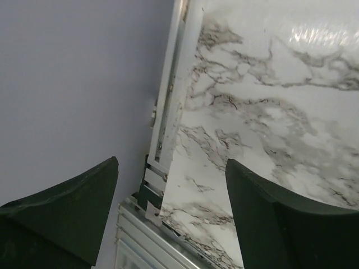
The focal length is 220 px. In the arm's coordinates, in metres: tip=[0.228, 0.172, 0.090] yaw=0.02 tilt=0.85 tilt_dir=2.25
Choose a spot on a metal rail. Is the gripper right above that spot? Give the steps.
Metal rail: pixel (168, 112)
Going straight down, the gripper lands at: (219, 141)
Error right in the image ≈ -0.079 m
Error up in the image ≈ 0.021 m
Image right, in the arm's axes = (cos(yaw), sin(yaw)) = (cos(0.02), sin(0.02)) = (1.000, 0.020)
Image up, in the arm's axes = (-sin(yaw), cos(yaw)) = (-0.020, 1.000)
Move = error right · image right + error up · image up = -0.079 · (1.000, 0.020) + 0.021 · (-0.020, 1.000) = (-0.079, 0.019) m
New position = tip + move = (0.228, 0.172) + (-0.079, 0.019) = (0.149, 0.191) m
Distance to move = √((-0.079)² + 0.019²) = 0.081 m
Lined up (within 0.02 m)? 0.081 ≥ 0.02, so no
